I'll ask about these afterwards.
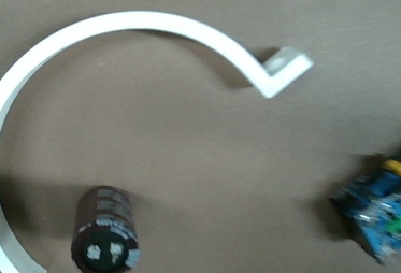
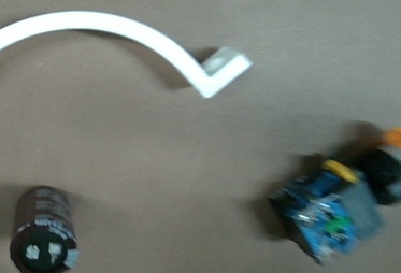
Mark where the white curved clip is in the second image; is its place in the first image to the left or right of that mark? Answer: right
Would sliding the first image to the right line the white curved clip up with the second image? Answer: no
